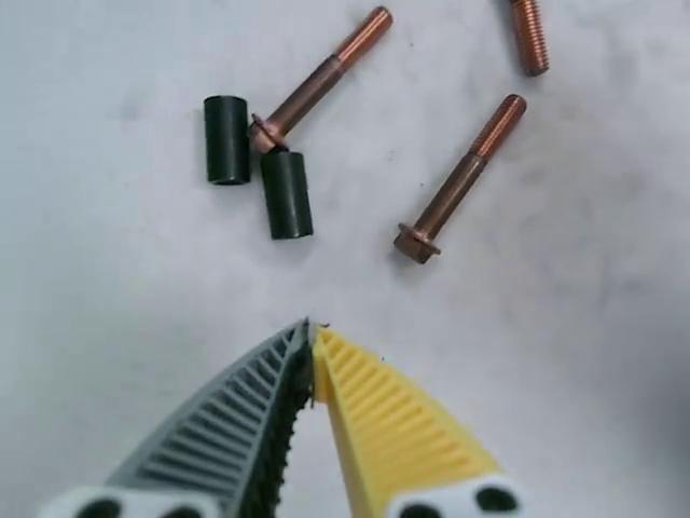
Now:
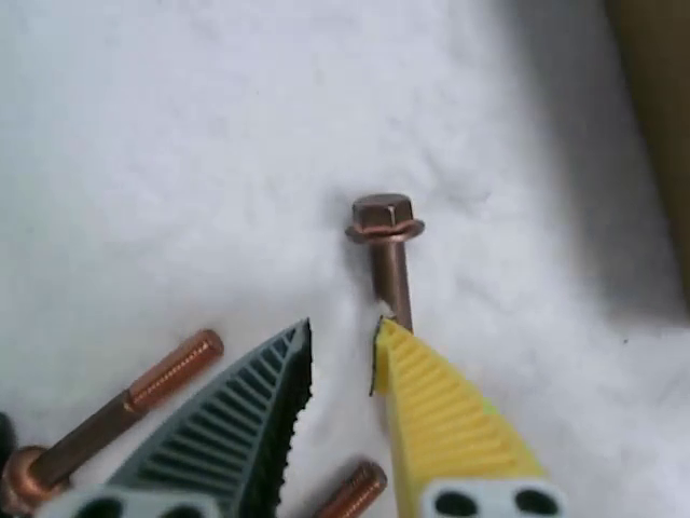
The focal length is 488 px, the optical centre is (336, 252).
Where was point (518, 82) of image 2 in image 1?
out of view
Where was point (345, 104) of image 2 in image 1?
out of view
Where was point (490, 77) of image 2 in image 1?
out of view
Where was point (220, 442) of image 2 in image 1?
on the gripper
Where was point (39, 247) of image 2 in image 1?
out of view
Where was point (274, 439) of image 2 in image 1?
on the gripper
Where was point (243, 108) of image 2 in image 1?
out of view
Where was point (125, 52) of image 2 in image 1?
out of view
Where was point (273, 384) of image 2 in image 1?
on the gripper
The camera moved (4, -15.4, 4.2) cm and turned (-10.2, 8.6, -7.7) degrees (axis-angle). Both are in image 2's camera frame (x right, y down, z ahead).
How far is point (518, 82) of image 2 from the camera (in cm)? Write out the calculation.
Same point in image 1: out of view, so can't triangulate
Depth ≈ 11.7 cm
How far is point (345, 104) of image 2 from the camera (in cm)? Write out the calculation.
Same point in image 1: out of view, so can't triangulate
Depth ≈ 12.0 cm
